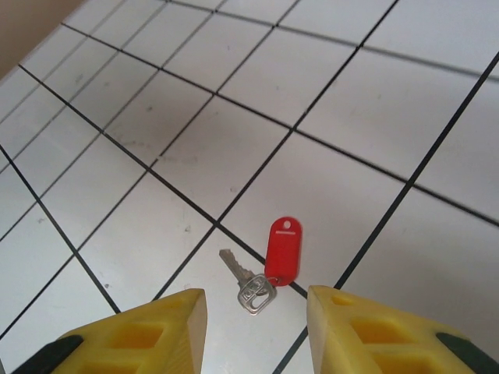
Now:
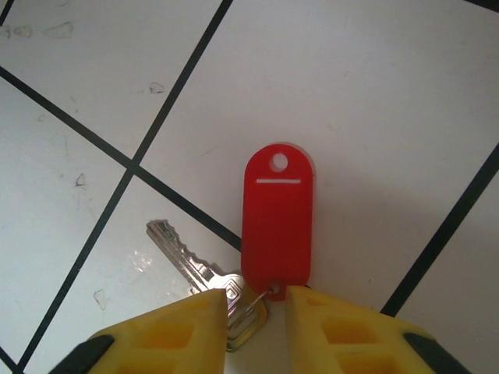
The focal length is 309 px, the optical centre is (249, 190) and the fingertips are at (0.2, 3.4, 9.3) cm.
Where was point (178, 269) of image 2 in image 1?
[232, 273]
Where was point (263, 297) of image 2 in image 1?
[273, 285]
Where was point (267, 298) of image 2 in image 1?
[275, 285]
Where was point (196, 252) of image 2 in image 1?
[243, 264]
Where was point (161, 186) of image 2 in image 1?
[229, 233]
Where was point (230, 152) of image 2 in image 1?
[264, 219]
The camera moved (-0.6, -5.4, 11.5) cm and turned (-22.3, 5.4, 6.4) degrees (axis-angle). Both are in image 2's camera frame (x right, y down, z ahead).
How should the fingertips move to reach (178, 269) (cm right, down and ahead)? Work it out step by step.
Match in image 1: (232, 273)
Lens distortion: small
With the camera's turn undone = (232, 273) rotated by (22.3, -5.4, -6.4) degrees = (206, 154)
Disparity in y = 154 − 269 = -115 px
Pixels from centre = 154 − 190 = -36 px
Depth = (focal length × move down − pixels from centre × move ahead) / disparity = (309 × (-5.4) − (-36) × 11.5) / (-115) = (-1668.6 − (-414)) / (-115) = -1254.6 / (-115) = 10.9 cm
Right of the camera = (x − centre x) × depth / focal length = (178 − 249) × 10.9 / 309 = -2.5 cm
Down from the camera = (y − centre y) × depth / focal length = (269 − 190) × 10.9 / 309 = 2.8 cm
From the fingertips = (right, down, depth) − fingertips = (-2.5, 2.8, 10.9) − (0.2, 3.4, 9.3) = (-2.7, -0.6, 1.6) cm
Would closing now pinch that exact spot? no
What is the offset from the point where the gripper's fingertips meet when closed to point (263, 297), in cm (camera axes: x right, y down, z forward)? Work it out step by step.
Match in image 1: (273, 285)
Lens distortion: small
With the camera's turn undone = (273, 285) rotated by (22.3, -5.4, -6.4) degrees = (247, 160)
Disparity in y = 160 − 297 = -137 px
Pixels from centre = 160 − 190 = -30 px
Depth = (focal length × move down − pixels from centre × move ahead) / disparity = (309 × (-5.4) − (-30) × 11.5) / (-137) = (-1668.6 − (-345)) / (-137) = -1323.6 / (-137) = 9.7 cm
Right of the camera = (x − centre x) × depth / focal length = (263 − 249) × 9.7 / 309 = 0.4 cm
Down from the camera = (y − centre y) × depth / focal length = (297 − 190) × 9.7 / 309 = 3.4 cm
From the fingertips = (right, down, depth) − fingertips = (0.4, 3.4, 9.7) − (0.2, 3.4, 9.3) = (0.2, 0.0, 0.4) cm
Would closing now pinch that exact spot? yes
